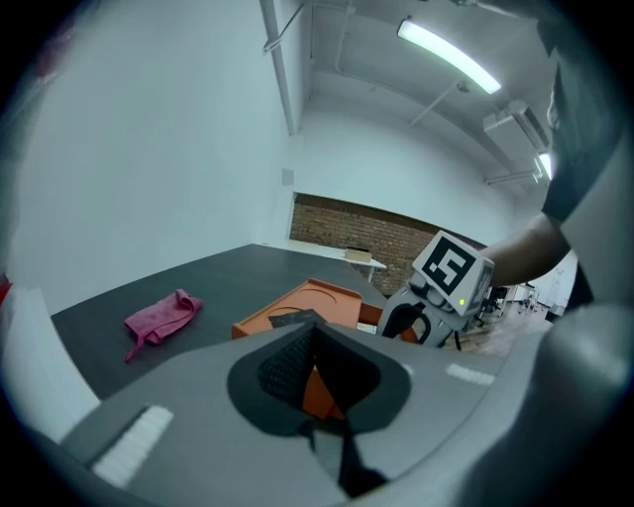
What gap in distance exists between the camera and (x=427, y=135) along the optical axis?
5.354 feet

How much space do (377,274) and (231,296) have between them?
7.052ft

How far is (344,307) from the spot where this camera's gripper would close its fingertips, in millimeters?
182

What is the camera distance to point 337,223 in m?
1.986

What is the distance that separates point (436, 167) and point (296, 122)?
211.2 centimetres

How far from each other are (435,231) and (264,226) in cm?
254.0

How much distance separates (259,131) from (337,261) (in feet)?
3.396

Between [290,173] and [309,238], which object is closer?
[290,173]

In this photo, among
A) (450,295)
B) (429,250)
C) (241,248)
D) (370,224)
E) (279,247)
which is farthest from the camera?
(370,224)

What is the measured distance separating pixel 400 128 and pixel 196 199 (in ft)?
8.638

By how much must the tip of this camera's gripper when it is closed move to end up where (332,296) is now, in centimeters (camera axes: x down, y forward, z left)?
(4.2, 20.6, -3.5)

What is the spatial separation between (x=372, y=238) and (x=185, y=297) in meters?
2.130

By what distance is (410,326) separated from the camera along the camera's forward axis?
0.691 feet

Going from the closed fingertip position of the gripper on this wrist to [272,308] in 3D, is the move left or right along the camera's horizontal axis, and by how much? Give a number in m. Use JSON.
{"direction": "left", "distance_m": 0.072}

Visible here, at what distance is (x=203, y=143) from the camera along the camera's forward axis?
40.7cm

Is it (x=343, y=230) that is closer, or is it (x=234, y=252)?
(x=234, y=252)

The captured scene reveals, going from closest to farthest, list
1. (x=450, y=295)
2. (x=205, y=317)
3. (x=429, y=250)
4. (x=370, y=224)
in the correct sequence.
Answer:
(x=450, y=295), (x=429, y=250), (x=205, y=317), (x=370, y=224)

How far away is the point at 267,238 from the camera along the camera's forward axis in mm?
1568

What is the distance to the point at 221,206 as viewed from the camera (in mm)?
654

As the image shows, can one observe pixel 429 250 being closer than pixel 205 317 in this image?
Yes

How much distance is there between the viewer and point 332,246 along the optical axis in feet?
6.691

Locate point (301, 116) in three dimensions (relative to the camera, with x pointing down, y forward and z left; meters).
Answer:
(-1.810, 1.573, 0.144)

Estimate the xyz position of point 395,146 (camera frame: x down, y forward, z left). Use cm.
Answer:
(-149.3, 167.1, -115.9)

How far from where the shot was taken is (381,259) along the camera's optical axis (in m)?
2.093

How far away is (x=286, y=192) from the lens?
1.718 m

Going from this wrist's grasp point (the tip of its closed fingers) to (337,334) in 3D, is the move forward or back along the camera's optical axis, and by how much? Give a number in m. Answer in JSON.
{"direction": "back", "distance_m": 0.023}

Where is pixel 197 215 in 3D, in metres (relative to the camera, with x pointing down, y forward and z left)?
(-0.150, 0.503, 0.458)
